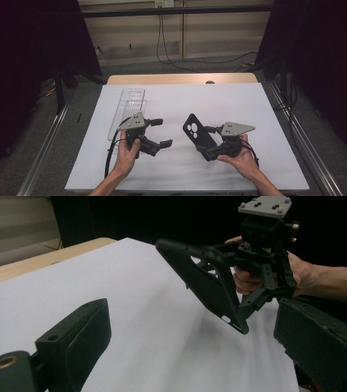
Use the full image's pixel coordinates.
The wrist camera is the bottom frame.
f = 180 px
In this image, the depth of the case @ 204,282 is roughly 20 cm.
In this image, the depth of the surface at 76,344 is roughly 6 cm.
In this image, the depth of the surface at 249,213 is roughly 22 cm.
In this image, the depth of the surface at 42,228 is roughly 147 cm.
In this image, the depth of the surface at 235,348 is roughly 27 cm.
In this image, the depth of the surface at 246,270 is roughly 25 cm.
